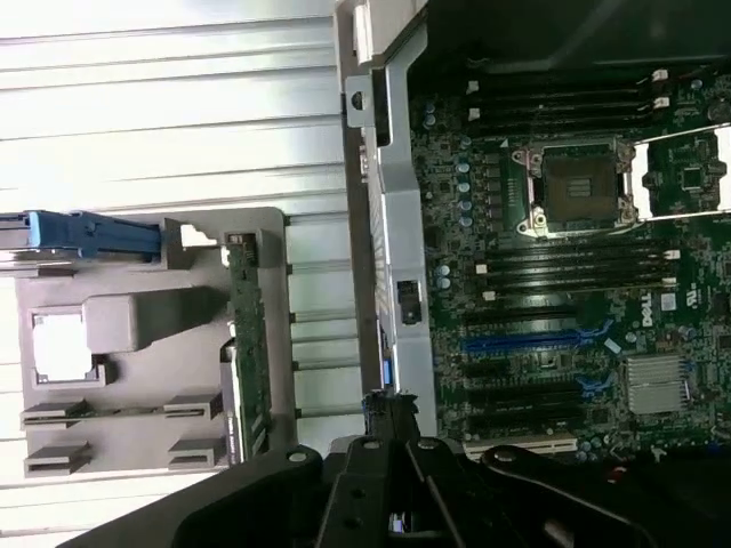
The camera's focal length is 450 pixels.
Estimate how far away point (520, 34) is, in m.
0.29
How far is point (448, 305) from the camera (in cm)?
35.1
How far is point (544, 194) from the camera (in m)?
0.35
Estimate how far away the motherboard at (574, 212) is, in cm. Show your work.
Physical size ≈ 30.5 cm
Edge pixels: (569, 73), (585, 460)
Size in the image = sqrt((585 - 569)^2 + (460 - 73)^2) = 387 px
Distance from the camera = focal length * physical size / size in the image = 450 * 30.5 / 387 = 35.5 cm
